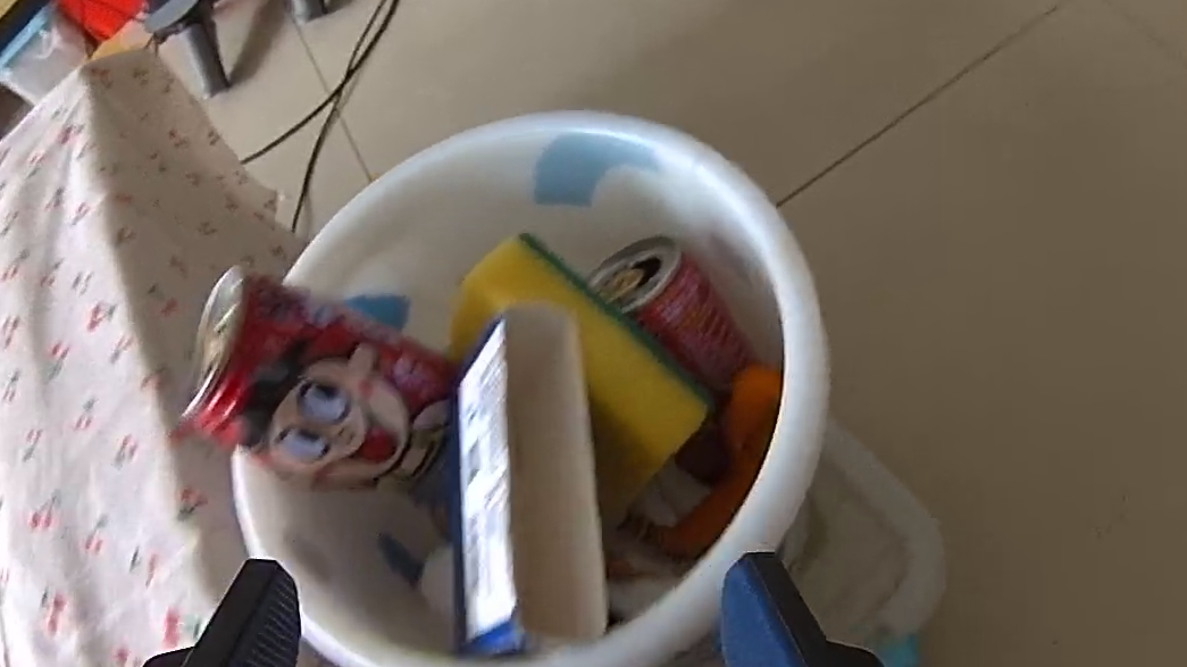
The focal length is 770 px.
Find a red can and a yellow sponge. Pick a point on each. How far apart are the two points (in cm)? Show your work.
Red can: pixel (312, 385), depth ≈ 23.8 cm
Yellow sponge: pixel (646, 406), depth ≈ 23.7 cm
Difference across the image ≈ 10.6 cm
Depth difference = 23.8 - 23.7 = 0.1 cm
Straight-line distance = √(difference across the image² + depth difference²) = √(10.6² + 0.1²) = 10.6 cm
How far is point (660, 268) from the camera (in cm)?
26.7
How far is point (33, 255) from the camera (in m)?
0.349
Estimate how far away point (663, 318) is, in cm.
25.8
